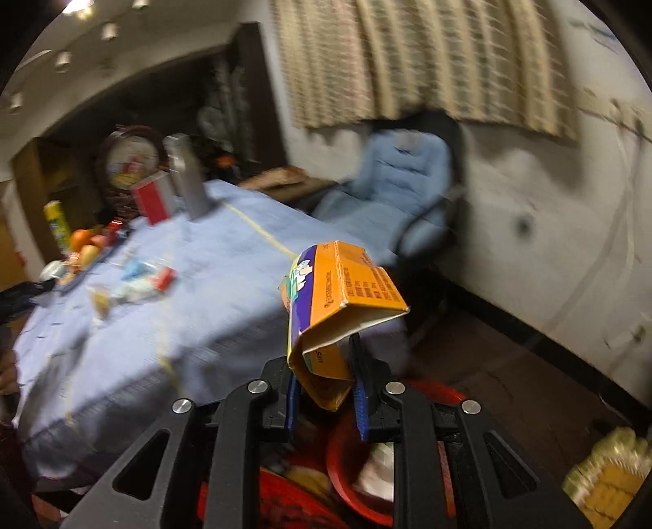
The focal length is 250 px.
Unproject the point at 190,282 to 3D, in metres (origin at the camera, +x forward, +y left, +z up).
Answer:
(0.282, 0.172, -0.007)

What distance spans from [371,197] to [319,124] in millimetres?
575

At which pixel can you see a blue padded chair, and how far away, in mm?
[391, 208], 991 mm

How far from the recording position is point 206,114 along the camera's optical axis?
208.7 centimetres

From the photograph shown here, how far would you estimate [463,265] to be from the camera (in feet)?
3.281

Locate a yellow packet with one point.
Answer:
(607, 484)

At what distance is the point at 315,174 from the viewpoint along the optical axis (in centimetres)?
167.5

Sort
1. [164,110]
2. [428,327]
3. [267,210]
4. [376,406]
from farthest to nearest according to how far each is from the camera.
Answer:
[164,110] > [428,327] > [267,210] > [376,406]

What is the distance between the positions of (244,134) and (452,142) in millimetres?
1783

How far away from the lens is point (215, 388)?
0.598ft

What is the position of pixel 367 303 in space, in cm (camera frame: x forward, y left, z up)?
(7.5, -1.2, -0.8)

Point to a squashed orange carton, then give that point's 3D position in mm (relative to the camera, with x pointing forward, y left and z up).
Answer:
(338, 301), at (75, -3, -7)

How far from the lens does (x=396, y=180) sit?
94.1 cm

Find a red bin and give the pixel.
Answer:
(359,468)

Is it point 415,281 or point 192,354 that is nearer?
point 192,354

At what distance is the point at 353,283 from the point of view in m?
0.084

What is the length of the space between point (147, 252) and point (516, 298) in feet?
4.016

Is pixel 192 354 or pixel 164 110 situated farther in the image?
pixel 164 110

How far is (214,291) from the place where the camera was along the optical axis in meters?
0.249

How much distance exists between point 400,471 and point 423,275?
1.292 meters

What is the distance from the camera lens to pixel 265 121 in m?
1.623
